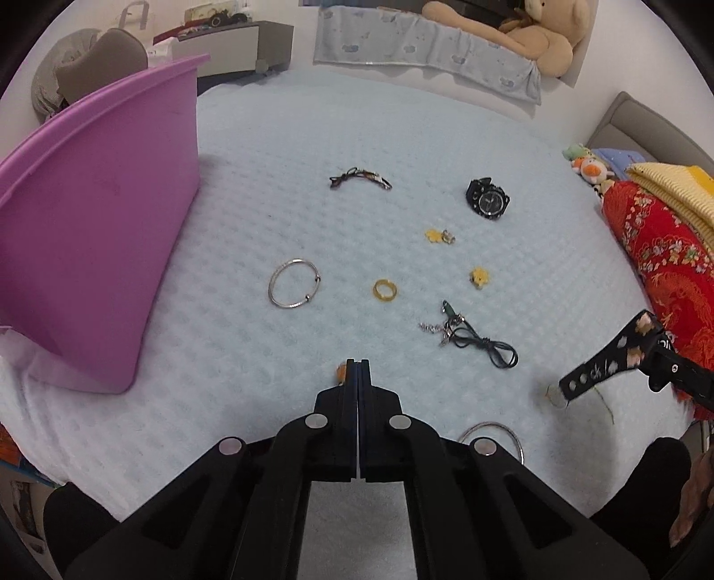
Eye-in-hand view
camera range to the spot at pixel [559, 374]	22.1 centimeters
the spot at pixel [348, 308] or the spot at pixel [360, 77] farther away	The spot at pixel [360, 77]
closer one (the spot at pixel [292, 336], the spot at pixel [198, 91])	The spot at pixel [292, 336]
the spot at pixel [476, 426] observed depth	18.2 centimeters
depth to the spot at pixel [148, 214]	16.9 centimeters
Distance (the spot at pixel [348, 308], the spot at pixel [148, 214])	19.1 centimeters
